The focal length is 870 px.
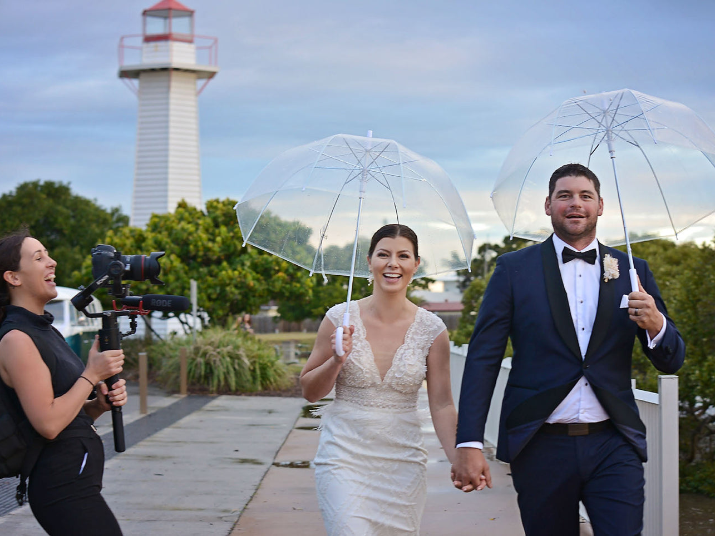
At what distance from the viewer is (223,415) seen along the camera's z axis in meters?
14.7

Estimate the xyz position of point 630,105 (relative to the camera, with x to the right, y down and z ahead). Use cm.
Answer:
(140, -83, 444)

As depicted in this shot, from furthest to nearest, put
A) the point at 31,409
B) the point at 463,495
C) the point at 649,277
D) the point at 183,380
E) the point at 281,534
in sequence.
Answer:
the point at 183,380
the point at 463,495
the point at 281,534
the point at 649,277
the point at 31,409

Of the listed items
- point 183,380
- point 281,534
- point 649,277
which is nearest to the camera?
point 649,277

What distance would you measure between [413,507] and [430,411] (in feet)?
1.69

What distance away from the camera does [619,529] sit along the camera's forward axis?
11.8ft

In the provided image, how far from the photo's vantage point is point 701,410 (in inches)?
398

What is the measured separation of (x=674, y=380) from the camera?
17.5 feet

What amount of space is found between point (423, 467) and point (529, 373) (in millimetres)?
1029

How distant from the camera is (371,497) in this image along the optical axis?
4414 millimetres

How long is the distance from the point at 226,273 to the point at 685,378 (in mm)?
14588

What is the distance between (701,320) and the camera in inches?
387

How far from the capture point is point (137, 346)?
22.6 metres

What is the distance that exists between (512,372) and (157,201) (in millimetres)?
30034

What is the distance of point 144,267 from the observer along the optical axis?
389 centimetres

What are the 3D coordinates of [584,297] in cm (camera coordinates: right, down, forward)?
(104, 13, 396)

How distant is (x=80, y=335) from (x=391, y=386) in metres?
17.8

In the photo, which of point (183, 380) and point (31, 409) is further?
point (183, 380)

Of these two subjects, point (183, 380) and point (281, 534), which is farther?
point (183, 380)

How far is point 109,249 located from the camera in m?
3.87

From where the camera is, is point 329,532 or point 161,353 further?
point 161,353

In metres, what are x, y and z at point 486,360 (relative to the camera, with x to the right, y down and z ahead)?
(0.59, 0.42, 4.00)

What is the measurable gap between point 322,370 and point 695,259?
7.70 meters
